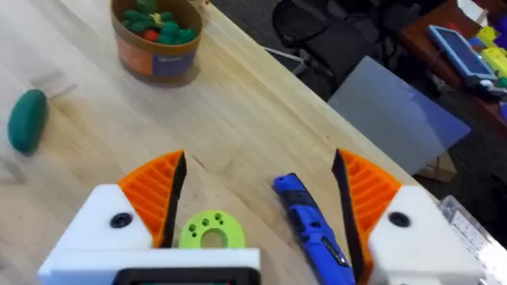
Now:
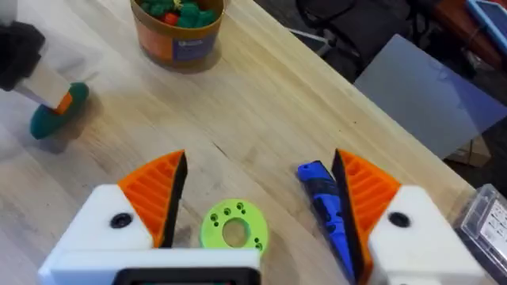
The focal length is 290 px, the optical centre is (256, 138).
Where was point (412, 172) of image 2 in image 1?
hidden
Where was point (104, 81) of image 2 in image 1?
[83, 93]
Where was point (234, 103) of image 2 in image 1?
[212, 117]
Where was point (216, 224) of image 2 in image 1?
[194, 235]
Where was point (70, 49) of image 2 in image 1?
[48, 61]
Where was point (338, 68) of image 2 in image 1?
[314, 87]
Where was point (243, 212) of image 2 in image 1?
[221, 223]
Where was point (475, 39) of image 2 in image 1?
[437, 62]
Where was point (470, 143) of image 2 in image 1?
[437, 159]
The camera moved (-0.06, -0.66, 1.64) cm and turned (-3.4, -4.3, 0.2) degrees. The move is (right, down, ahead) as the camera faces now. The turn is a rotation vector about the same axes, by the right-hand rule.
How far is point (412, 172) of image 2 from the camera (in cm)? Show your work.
Match in image 1: hidden, so can't triangulate
Depth by eye ~ 53.9 cm
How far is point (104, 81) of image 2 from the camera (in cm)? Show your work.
Match in image 1: (83, 93)
Lens distortion: small
Corrected for the turn = (83, 93) rotated by (3.4, 4.3, -0.2) degrees = (109, 78)
Parallax in x = 109 - 104 = 5 px, too small to triangulate
Depth by eye ~ 43.9 cm
